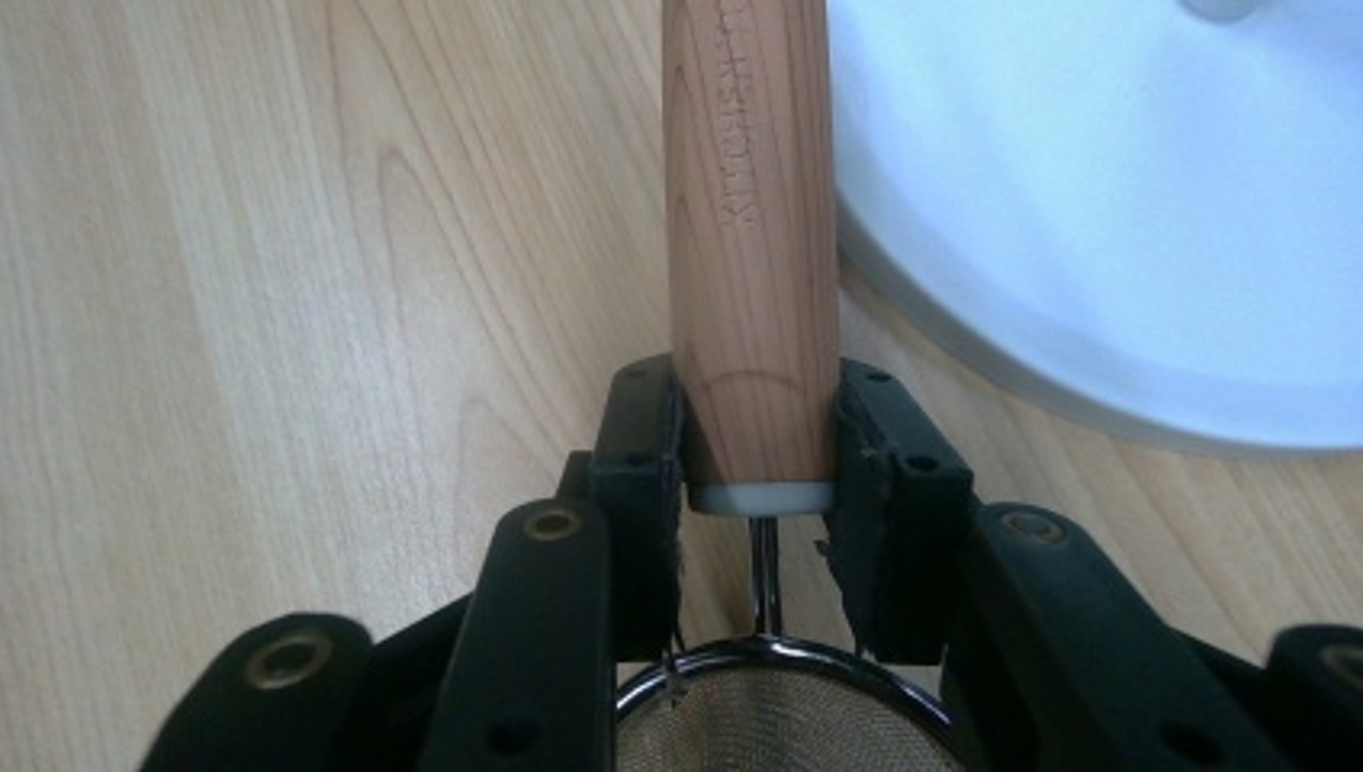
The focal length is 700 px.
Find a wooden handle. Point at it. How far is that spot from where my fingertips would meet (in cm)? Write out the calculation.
Where the fingertips would meet: at (735, 426), depth ≈ 11.2 cm
Wooden handle: at (750, 242), depth ≈ 9.4 cm
Ahead = object depth − fingertip depth = 9.4 − 11.2 = -1.8 cm
Right of the fingertips ≈ 0.1 cm
Down from the fingertips ≈ -2.6 cm
Distance = √(ahead² + right² + down²) = √((-1.8)² + 0.1² + (-2.6)²) = 3.2 cm
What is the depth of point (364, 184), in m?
0.152
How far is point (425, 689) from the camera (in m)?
0.064
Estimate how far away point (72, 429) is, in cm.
13.8
